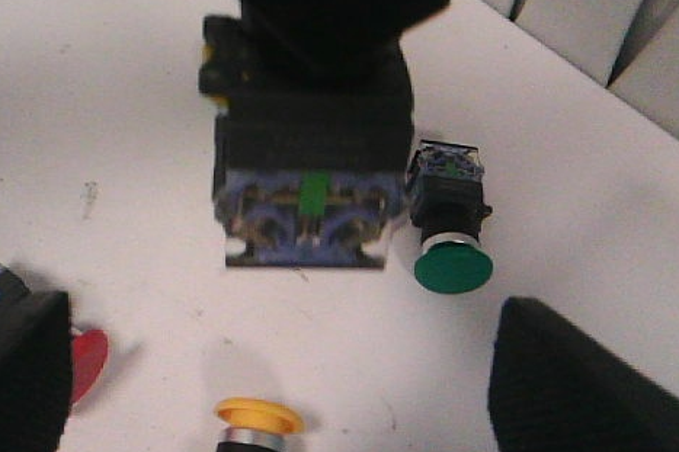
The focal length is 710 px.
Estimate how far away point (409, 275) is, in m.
0.382
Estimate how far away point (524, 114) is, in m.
0.459
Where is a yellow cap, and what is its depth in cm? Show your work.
Location: (255, 414)
Opposite edges: (215, 407), (302, 423)
Apparent size = √((302 − 215)² + (423 − 407)²) = 88 px
Real size ≈ 3.8 cm
Distance = focal length × real size ÷ apparent size = 710 × 3.8 ÷ 88 = 30.7 cm
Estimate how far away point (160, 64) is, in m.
0.424
